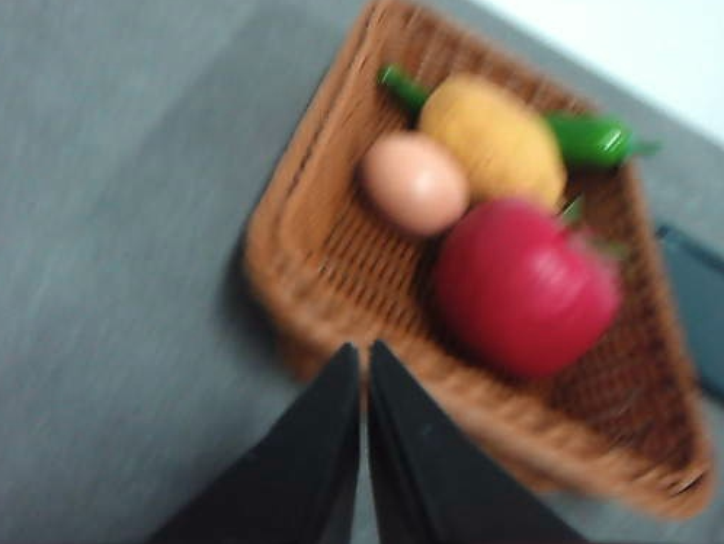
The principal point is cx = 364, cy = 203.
Taking the point where the gripper's fingers meet when closed as the origin, give the x, y, z location of the green pepper in inches along the camera axes, x right, y down, z forward.
Answer: (5.5, -2.7, 11.0)
